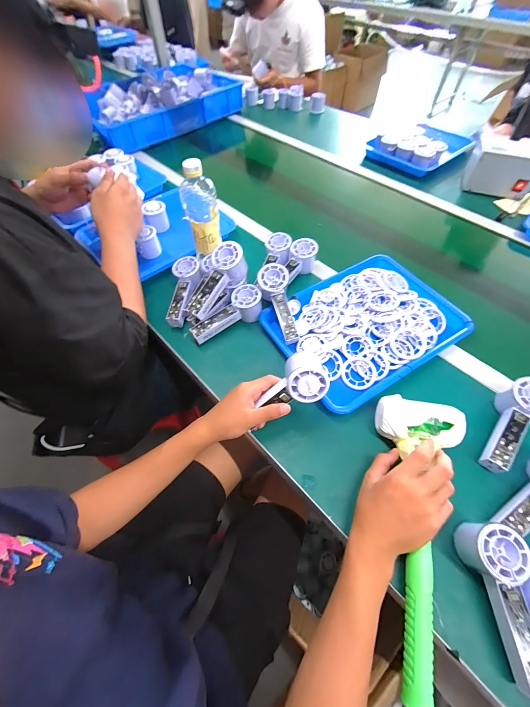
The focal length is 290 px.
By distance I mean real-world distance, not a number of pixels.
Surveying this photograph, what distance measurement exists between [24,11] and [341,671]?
31.28 inches

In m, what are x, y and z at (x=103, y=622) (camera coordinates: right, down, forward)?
(-0.179, 0.296, 0.317)

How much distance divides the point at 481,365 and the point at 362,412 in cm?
25.1

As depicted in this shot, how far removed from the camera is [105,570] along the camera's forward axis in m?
0.384

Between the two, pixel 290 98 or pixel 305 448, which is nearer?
pixel 305 448

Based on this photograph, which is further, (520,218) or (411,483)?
(520,218)

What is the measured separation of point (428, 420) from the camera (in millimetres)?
408

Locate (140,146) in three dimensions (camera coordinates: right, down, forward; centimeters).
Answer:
(-43.3, -72.2, 100.1)

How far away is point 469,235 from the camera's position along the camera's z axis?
96.2 cm

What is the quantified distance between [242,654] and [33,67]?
930mm

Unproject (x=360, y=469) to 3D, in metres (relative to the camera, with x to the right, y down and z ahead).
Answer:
(0.141, 0.171, 0.423)

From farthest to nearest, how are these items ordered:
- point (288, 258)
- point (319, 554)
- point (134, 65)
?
point (134, 65) → point (319, 554) → point (288, 258)

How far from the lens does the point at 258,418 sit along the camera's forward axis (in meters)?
0.409

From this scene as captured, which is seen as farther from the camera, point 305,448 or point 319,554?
point 319,554

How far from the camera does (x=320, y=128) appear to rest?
48.33 inches

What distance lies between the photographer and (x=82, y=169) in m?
0.585

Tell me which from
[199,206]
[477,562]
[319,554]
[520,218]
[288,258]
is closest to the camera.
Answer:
[477,562]

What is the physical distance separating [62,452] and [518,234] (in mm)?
1212

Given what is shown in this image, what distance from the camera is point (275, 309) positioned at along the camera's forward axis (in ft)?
1.802

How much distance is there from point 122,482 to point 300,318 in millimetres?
413

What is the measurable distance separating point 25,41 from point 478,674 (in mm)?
901

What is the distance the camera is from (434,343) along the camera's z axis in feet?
1.765

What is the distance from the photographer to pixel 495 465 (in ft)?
1.340
